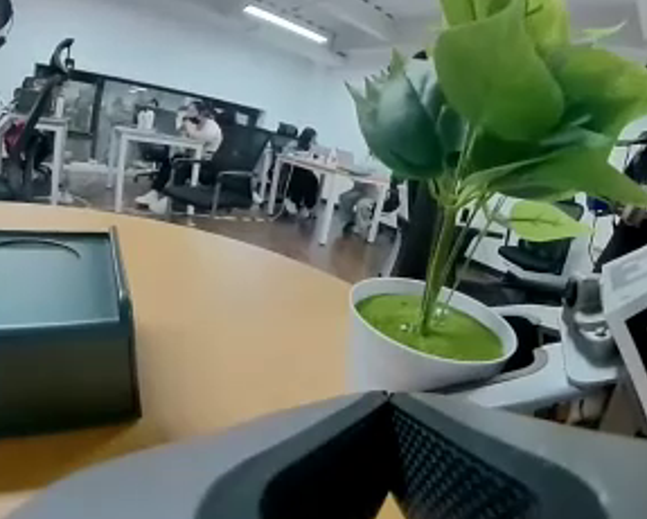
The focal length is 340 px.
Need depth of the pot near [427, 330] from the camera.
0.22 meters
What's the depth of pixel [273, 459] in this frame?
0.08 meters
I need to know if pixel [625, 335] is closer than 0.07 meters to the camera. Reply YES or NO.
NO
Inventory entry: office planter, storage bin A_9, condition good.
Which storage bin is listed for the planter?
The planter is listed in storage bin A_9.
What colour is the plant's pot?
White
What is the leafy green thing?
A potted plant
Measure how far pixel [273, 459] and pixel [71, 201] are from each other.
3.93 meters
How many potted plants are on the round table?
One
